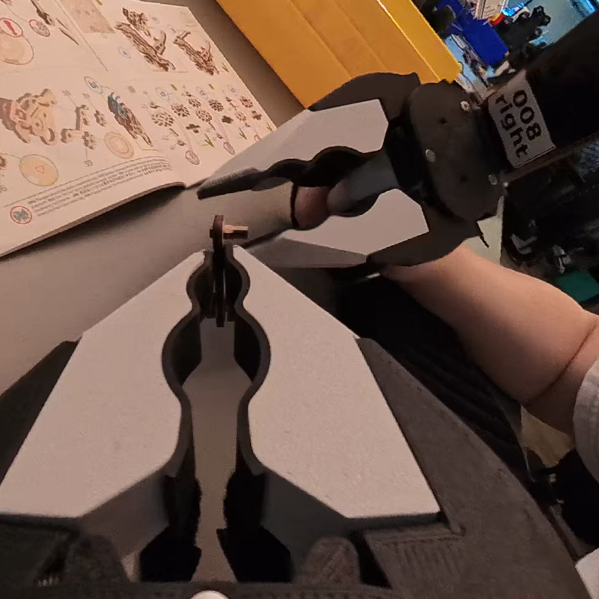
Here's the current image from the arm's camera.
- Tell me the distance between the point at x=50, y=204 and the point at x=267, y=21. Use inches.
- 13.0 inches
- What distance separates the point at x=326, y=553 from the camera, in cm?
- 6.1 centimetres
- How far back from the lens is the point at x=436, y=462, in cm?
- 7.6 centimetres
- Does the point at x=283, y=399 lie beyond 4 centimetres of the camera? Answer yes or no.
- Yes
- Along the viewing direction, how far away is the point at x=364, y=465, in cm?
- 7.4 centimetres
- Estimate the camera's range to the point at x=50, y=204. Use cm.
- 17.4 centimetres
